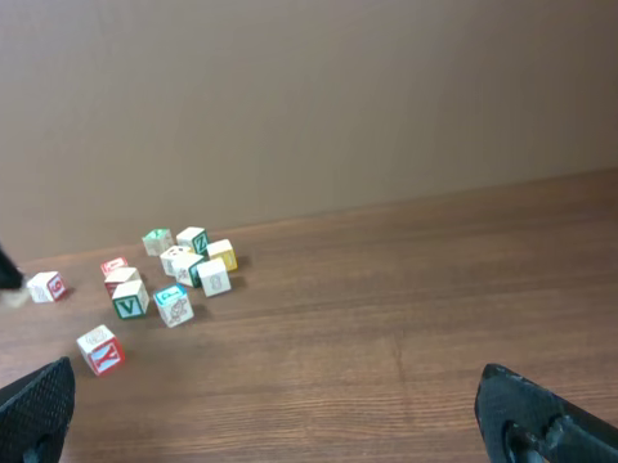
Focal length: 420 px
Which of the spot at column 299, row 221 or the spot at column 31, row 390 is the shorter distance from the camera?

the spot at column 31, row 390

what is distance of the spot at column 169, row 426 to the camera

31.3 cm

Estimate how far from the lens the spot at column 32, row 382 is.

7.6 cm

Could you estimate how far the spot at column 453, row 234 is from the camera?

52.1 cm

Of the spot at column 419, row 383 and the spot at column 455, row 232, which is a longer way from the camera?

the spot at column 455, row 232

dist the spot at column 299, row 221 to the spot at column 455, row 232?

21.6 cm

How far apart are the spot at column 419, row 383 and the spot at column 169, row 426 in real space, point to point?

19.4 cm

